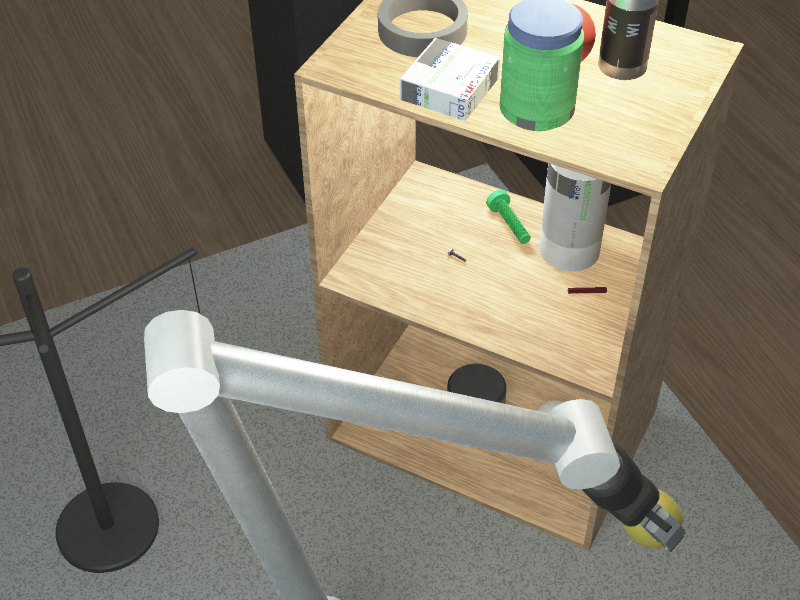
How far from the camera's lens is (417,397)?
1.06m

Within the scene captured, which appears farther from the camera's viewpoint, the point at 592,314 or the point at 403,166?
the point at 403,166

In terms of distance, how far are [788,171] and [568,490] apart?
1.74 m

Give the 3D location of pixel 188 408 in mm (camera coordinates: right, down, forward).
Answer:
(-173, 89, 999)

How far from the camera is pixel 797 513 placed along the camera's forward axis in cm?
242.9

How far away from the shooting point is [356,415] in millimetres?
1043

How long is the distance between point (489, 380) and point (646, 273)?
558 mm

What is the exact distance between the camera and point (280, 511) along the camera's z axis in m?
1.18

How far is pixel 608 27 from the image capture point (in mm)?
1225

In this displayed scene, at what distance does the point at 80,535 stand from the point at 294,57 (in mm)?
1387

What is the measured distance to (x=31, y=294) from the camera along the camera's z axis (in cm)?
128.8

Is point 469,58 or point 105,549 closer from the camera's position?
point 469,58

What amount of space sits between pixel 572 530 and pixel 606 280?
35.4 cm

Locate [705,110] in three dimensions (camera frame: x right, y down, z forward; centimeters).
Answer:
(30.6, -19.0, 122.2)

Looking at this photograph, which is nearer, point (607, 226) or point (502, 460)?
point (607, 226)

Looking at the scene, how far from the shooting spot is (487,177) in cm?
211.3

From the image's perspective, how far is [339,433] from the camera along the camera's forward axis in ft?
5.69
